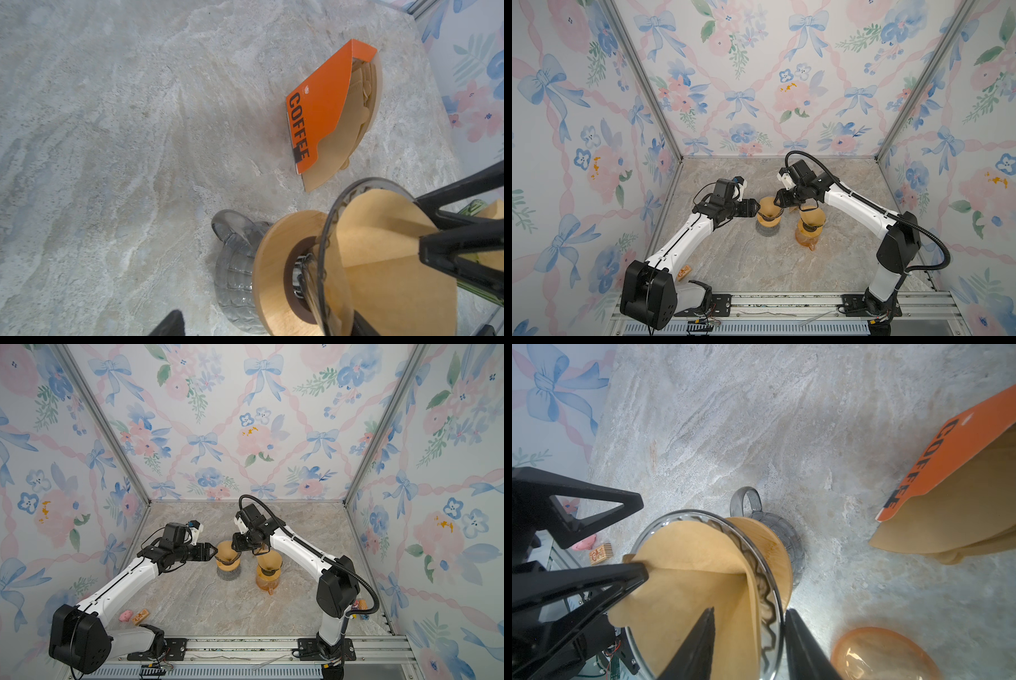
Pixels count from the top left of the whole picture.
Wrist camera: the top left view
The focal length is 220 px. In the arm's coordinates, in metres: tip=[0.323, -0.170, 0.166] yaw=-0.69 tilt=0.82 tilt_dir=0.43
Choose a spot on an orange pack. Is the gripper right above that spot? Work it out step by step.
Orange pack: at (324, 107)
Where the gripper would land: (201, 284)
Error right in the image ≈ 0.121 m
Error up in the image ≈ 0.189 m
Image right, in the arm's axes = (cos(yaw), sin(yaw)) = (cos(-0.69), sin(-0.69)) = (0.771, -0.637)
Image up, in the arm's axes = (-sin(yaw), cos(yaw)) = (0.637, 0.771)
Move = error right * image right + error up * image up = 0.121 * (0.771, -0.637) + 0.189 * (0.637, 0.771) = (0.214, 0.069) m
Goal = tip + move = (0.323, -0.170) + (0.214, 0.069) = (0.537, -0.101) m
Distance to move = sqrt(0.214^2 + 0.069^2) = 0.225 m
Lined up (within 0.02 m)? 0.225 >= 0.02, so no
